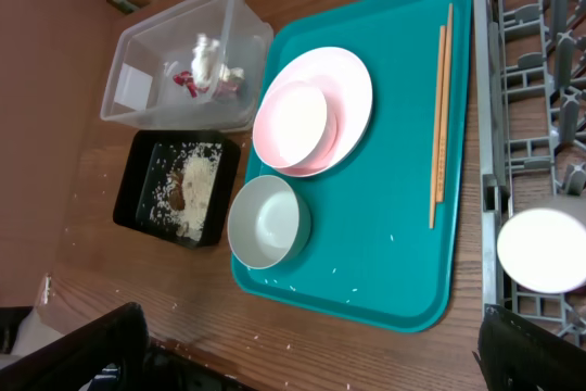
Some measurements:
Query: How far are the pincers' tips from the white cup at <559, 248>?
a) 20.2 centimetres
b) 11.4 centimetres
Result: a
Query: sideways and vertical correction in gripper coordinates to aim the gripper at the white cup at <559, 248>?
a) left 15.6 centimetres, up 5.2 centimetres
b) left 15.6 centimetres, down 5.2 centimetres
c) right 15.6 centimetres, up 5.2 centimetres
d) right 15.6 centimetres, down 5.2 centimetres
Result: d
